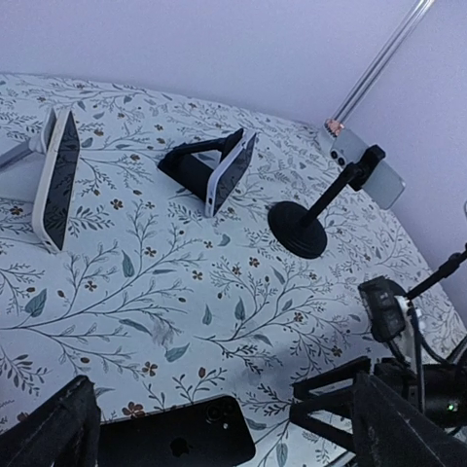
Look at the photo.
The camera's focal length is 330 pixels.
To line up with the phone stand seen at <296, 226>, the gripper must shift right.
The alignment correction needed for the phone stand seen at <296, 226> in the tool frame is 11 centimetres right and 13 centimetres down.
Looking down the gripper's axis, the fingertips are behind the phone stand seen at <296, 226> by 41 centimetres.
